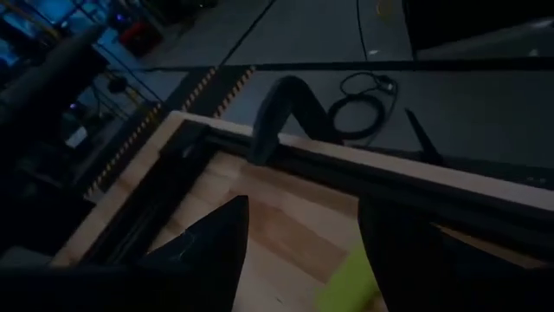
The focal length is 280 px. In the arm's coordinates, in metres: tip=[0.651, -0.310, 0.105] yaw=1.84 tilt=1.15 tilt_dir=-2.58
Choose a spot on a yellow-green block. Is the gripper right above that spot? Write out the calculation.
Yellow-green block: at (351, 277)
Going straight down, the gripper lands at: (377, 270)
Offset right in the picture ≈ -0.017 m
Offset up in the picture ≈ -0.002 m
Picture right, in the arm's axes = (cos(yaw), sin(yaw)) = (cos(1.84), sin(1.84)) = (-0.266, 0.964)
Picture up, in the arm's axes = (-sin(yaw), cos(yaw)) = (-0.964, -0.266)
Move = offset right × picture right + offset up × picture up = -0.017 × (-0.266, 0.964) + (-0.002) × (-0.964, -0.266) = (0.006, -0.016) m
Goal = tip + move = (0.651, -0.310) + (0.006, -0.016) = (0.657, -0.326) m
Length of the move = √(0.006² + (-0.016)²) = 0.017 m
Lined up (within 0.02 m)? 0.017 < 0.02, so yes
